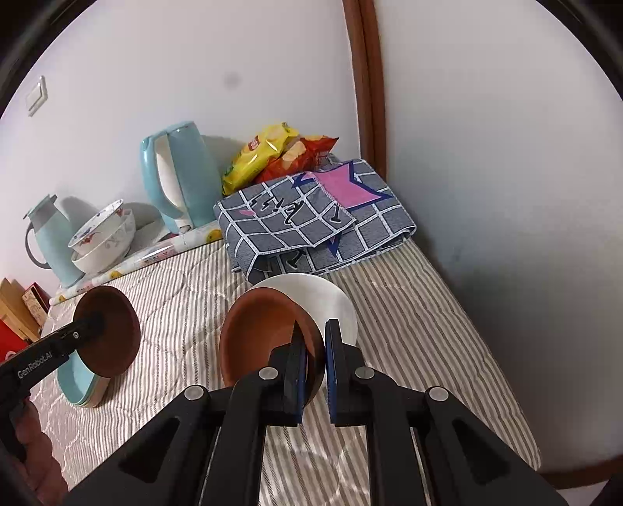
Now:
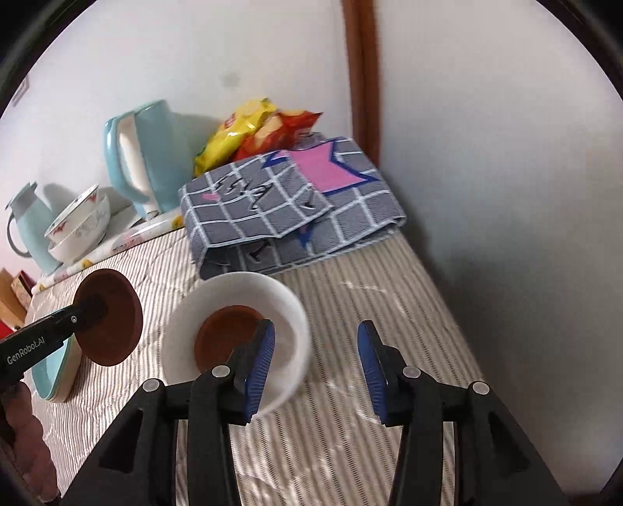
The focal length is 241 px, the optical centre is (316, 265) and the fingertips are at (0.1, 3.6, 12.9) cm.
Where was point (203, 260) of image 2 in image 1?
[252, 267]
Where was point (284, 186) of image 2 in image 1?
[313, 203]
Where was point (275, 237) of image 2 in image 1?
[310, 247]
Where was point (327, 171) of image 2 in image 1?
[348, 190]
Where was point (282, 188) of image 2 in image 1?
[312, 205]
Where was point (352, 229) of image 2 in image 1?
[374, 239]
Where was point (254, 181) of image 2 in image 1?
[286, 199]
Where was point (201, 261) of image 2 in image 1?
[250, 267]
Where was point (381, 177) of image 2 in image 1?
[393, 193]
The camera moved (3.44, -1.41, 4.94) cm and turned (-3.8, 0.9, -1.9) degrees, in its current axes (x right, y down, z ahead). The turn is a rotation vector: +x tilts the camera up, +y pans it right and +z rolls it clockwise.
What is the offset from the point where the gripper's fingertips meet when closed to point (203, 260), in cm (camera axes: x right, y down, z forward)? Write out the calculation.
Same point in image 1: (252, 267)
Lens distortion: too large to triangulate
Depth by eye ~ 22.9 cm
Right of the camera ~ -11.7 cm
Down from the camera ~ -0.5 cm
Offset = (right, down, depth) - fingertips = (-11.7, -0.5, 22.9) - (0.1, 3.6, 12.9) = (-11.8, -4.1, 10.0) cm
Would closing now pinch that exact spot? no
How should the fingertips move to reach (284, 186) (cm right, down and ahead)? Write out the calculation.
Same point in image 1: (313, 203)
Lens distortion: too large to triangulate
Depth by eye ~ 29.8 cm
Right of the camera ~ -4.2 cm
Down from the camera ~ -10.3 cm
Offset = (right, down, depth) - fingertips = (-4.2, -10.3, 29.8) - (0.1, 3.6, 12.9) = (-4.3, -13.9, 16.9) cm
Would closing now pinch that exact spot? no
